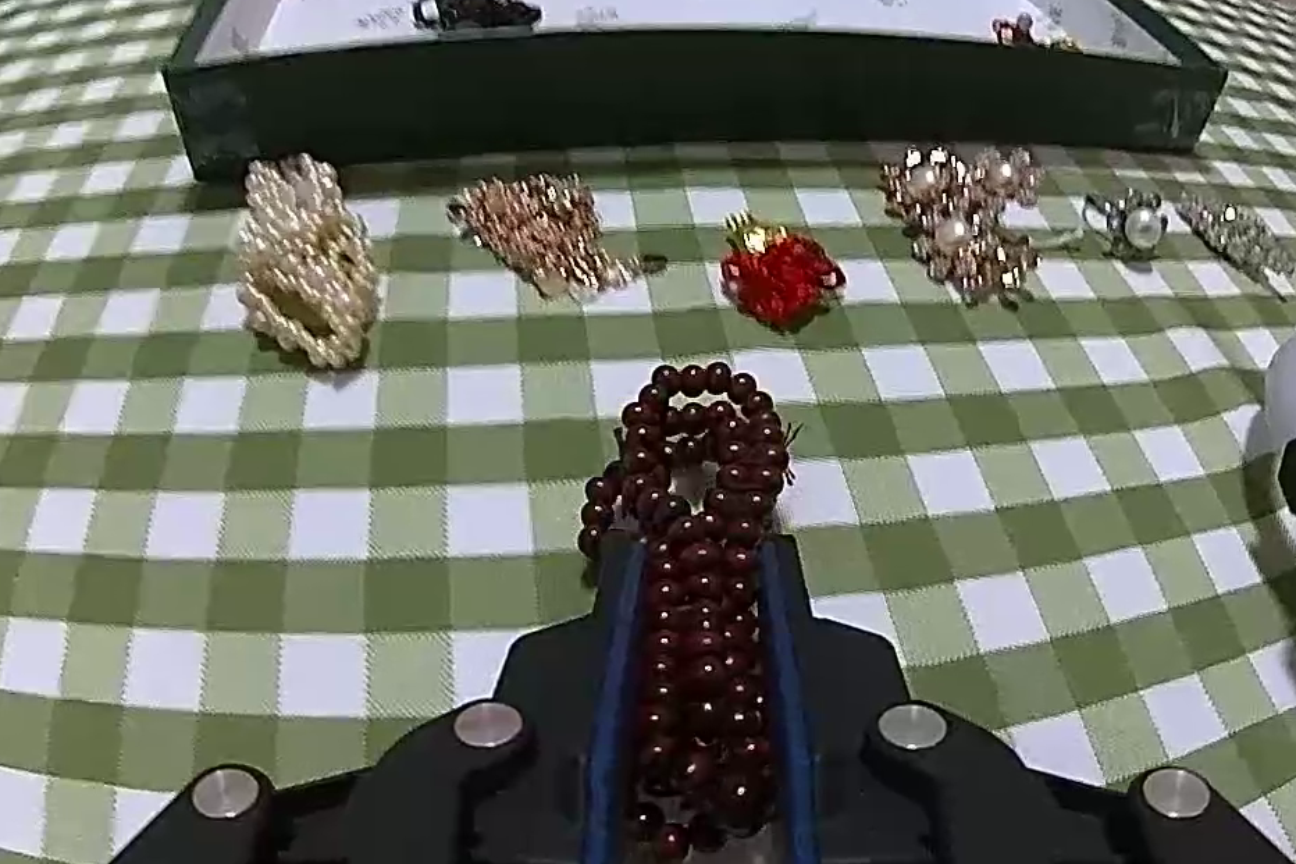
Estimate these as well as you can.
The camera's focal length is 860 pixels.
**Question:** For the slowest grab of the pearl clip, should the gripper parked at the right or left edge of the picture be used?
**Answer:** right

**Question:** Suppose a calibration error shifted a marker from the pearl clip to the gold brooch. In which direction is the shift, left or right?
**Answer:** right

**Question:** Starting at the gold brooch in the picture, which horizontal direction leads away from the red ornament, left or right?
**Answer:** left

